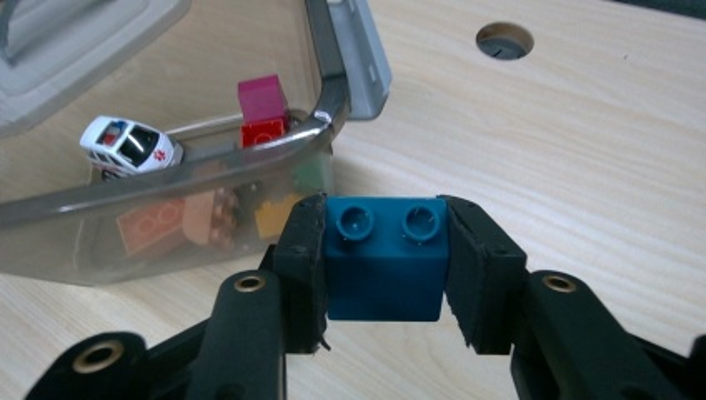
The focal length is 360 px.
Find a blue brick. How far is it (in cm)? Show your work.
Position in the image: (385, 235)
Edges: (384, 318), (387, 198)
Apparent size = √((387 − 384)² + (318 − 198)²) = 120 px
True size ≈ 3.2 cm
Depth = focal length × true size / apparent size = 360 × 3.2 / 120 = 9.6 cm
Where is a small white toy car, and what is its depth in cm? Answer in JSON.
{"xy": [129, 149], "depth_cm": 26.0}
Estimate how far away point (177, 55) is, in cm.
35.5
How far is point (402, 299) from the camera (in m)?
0.094
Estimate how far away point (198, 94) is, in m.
0.327
